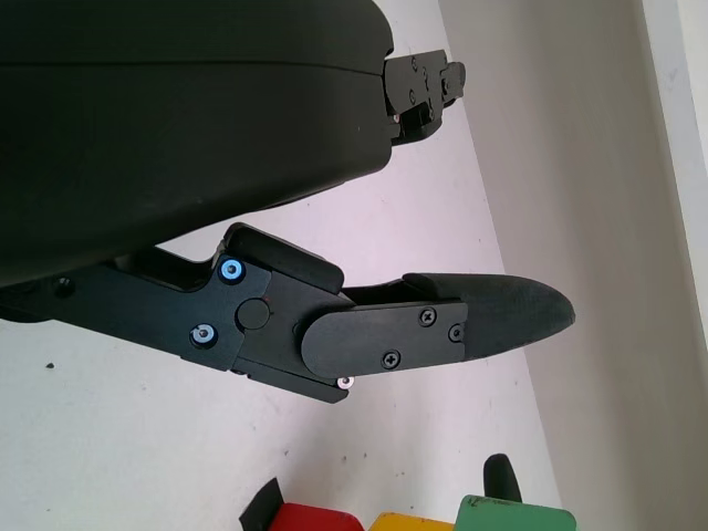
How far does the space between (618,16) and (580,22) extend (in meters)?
0.036

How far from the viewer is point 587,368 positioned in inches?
22.05

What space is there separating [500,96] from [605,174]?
152 mm

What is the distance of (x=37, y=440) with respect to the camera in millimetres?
139

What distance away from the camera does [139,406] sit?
0.172 m

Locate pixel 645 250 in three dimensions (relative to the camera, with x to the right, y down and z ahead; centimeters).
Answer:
(33.6, -1.4, 49.5)

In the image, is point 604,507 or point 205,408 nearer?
point 205,408

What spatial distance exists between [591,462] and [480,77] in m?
0.535

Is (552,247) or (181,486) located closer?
(181,486)

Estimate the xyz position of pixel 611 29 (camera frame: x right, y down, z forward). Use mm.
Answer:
(272, -246, 454)

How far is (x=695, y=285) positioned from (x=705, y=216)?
0.079 m

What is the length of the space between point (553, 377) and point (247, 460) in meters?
0.497

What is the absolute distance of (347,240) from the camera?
31.5 centimetres

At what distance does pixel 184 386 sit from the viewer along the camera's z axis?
19.1cm

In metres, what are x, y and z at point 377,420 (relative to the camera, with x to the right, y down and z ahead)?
(0.018, 0.116, 0.317)

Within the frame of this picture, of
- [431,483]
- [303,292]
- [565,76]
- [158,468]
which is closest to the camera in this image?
[303,292]

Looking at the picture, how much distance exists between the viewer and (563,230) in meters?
0.531

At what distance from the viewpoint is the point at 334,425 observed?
0.277 meters

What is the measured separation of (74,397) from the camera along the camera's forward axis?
152 mm

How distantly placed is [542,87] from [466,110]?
9.1cm

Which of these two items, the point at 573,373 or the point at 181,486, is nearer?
the point at 181,486

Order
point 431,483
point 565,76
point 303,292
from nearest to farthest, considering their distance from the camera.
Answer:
1. point 303,292
2. point 431,483
3. point 565,76

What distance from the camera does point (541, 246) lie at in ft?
1.801
